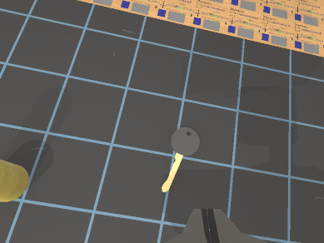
The forward distance from the fingertips along the approach axis to the key at (181, 150) is 0.11 metres.
With respect to the fingers, the key at (181, 150) is located on the left.
